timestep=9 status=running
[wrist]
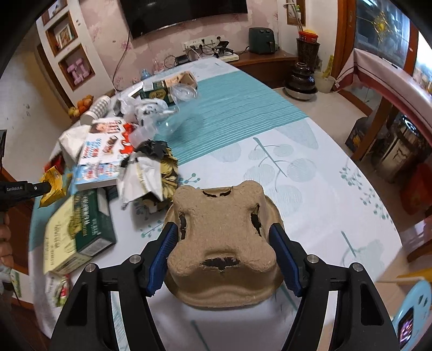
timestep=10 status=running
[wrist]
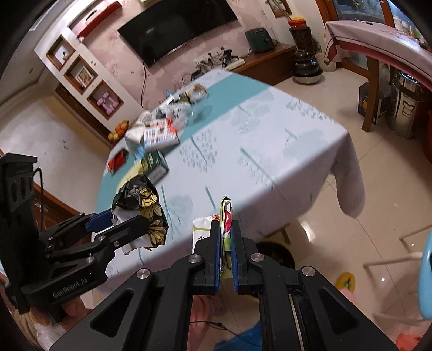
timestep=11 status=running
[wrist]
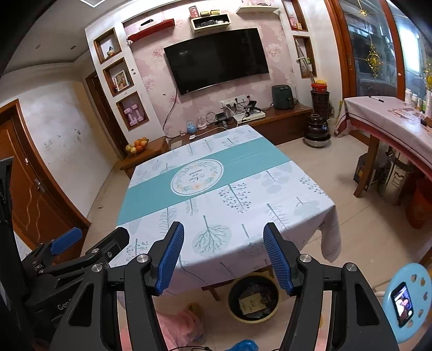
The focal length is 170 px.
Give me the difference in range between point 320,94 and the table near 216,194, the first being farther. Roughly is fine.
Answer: 1071 millimetres
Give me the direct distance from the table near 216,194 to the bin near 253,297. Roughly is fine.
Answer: 620 millimetres
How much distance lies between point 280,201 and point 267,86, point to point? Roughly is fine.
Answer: 1955 millimetres
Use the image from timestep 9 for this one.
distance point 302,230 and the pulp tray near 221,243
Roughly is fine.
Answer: 95 millimetres
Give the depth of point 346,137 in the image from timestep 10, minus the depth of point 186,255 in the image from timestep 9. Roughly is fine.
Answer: 113 millimetres
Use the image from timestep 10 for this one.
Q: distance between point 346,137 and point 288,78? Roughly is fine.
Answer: 1843 millimetres
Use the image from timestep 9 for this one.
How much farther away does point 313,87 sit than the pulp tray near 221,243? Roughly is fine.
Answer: 1175 millimetres
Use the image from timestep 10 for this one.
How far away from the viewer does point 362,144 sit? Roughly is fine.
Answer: 813 millimetres
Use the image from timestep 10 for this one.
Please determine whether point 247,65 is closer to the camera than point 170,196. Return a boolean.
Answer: False
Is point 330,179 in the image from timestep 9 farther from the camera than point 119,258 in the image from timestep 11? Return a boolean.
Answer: False
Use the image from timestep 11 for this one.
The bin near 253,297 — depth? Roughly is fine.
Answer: 715 millimetres
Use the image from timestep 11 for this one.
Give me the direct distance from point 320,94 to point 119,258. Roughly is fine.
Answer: 2357 millimetres
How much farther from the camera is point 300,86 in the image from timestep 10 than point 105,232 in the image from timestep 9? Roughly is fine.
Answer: 1238 millimetres
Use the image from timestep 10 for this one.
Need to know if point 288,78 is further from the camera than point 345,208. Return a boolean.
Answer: True
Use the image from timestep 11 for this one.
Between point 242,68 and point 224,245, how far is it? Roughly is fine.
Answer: 1946 millimetres
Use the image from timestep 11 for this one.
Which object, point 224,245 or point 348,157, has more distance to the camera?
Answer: Point 348,157
